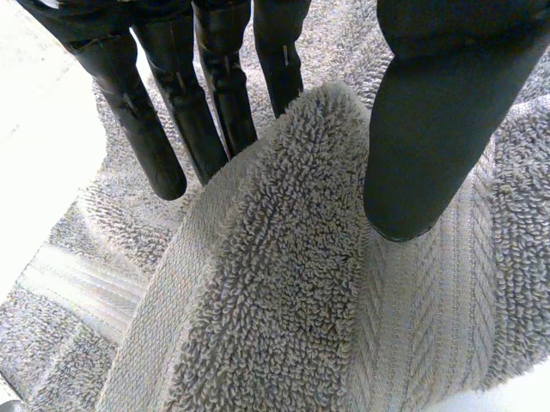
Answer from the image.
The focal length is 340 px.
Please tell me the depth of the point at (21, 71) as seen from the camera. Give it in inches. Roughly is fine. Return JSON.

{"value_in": 22}

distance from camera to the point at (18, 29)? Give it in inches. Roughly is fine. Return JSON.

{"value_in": 21}

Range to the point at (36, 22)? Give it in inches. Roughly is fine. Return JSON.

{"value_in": 22}

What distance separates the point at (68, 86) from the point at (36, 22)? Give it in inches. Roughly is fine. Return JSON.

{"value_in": 5}

